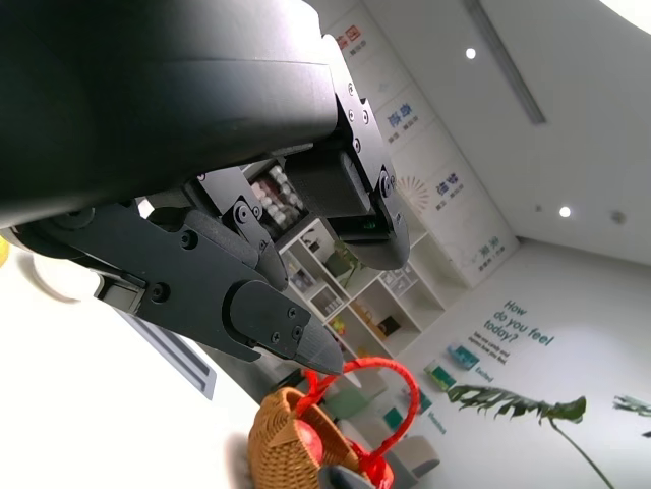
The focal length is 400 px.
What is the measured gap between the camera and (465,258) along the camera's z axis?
3.833 m

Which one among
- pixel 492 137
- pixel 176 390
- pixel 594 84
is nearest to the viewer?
pixel 176 390

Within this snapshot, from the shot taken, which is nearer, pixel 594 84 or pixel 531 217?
pixel 594 84

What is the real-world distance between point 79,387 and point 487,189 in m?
3.855

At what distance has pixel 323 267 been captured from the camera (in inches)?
144.83

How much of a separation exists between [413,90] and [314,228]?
1.476 m

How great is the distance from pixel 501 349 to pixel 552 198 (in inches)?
49.07

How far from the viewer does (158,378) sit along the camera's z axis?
18.08 inches

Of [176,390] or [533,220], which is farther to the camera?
[533,220]

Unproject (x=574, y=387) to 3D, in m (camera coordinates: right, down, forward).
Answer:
(1.577, 0.928, 2.591)

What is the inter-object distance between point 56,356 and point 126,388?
7.7cm

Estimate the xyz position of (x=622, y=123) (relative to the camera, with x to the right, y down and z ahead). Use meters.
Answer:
(1.588, -0.661, 2.179)

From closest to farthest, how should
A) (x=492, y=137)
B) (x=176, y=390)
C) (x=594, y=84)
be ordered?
1. (x=176, y=390)
2. (x=594, y=84)
3. (x=492, y=137)

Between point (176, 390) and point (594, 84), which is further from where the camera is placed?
point (594, 84)

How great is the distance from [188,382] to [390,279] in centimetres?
343.6

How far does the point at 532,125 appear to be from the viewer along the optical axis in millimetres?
2722

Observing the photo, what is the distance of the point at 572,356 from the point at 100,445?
3.127 m

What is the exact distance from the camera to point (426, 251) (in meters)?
3.876

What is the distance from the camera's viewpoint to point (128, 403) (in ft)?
1.241

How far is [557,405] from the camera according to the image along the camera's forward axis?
5.833 ft

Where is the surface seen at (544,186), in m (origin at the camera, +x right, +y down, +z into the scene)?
(1.638, -0.443, 3.075)

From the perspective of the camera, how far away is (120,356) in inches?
16.76

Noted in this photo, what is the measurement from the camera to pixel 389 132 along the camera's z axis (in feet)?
11.361
